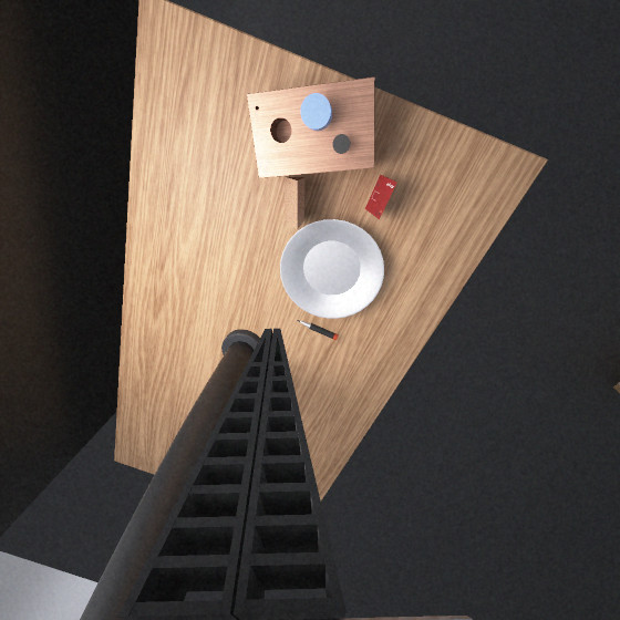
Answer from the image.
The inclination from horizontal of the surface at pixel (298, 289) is 29°.
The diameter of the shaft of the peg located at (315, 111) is 3.6 cm.
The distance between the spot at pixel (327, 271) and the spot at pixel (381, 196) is 15.7 cm.
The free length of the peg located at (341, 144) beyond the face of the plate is 1.3 cm.
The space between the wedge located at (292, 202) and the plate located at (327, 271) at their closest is 0.6 cm.
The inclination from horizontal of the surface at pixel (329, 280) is 0°.
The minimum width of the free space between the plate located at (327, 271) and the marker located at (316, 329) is 3.2 cm.
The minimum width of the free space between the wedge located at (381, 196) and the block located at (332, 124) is 1.8 cm.
